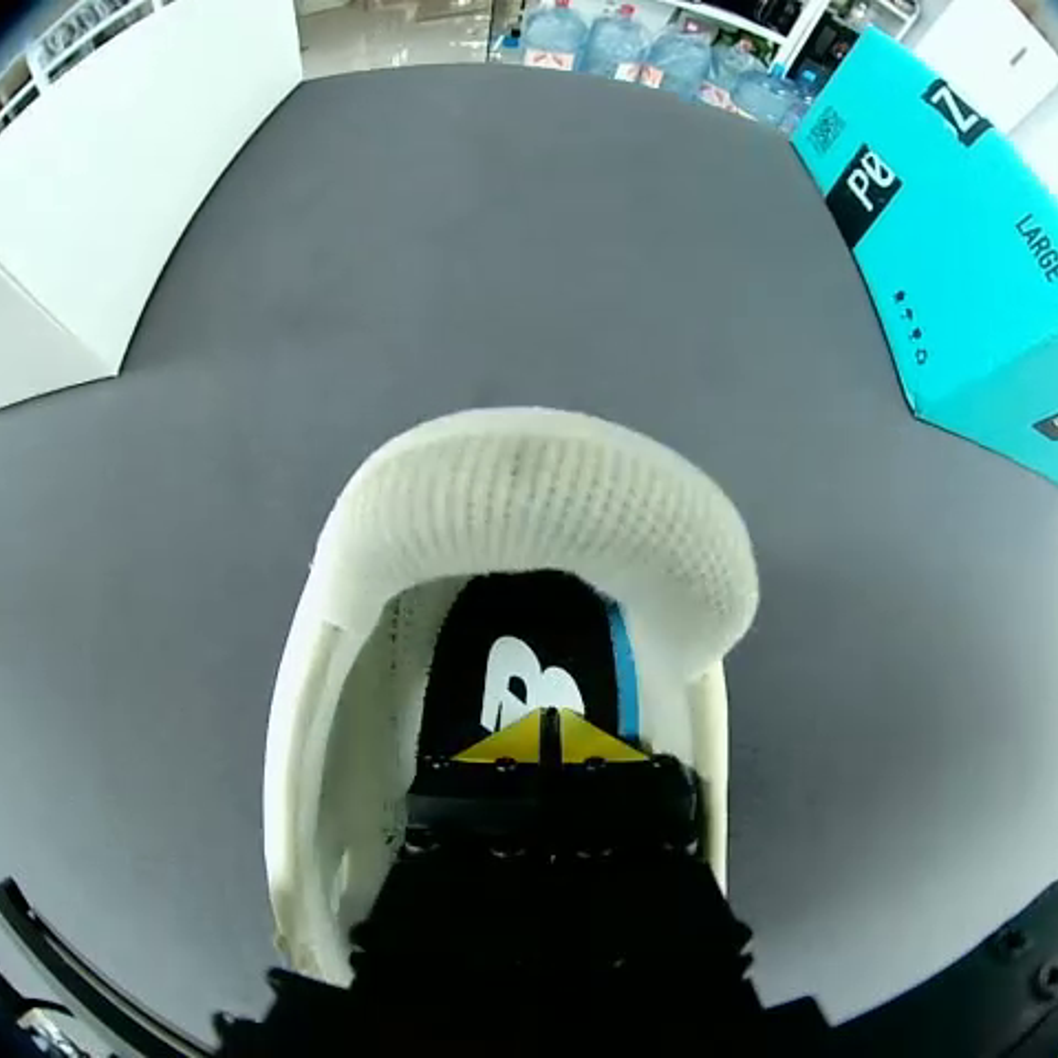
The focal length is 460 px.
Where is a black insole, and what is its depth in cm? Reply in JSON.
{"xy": [523, 640], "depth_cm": 12.8}
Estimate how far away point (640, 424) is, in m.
0.168
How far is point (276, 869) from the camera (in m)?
0.082
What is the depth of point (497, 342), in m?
0.165
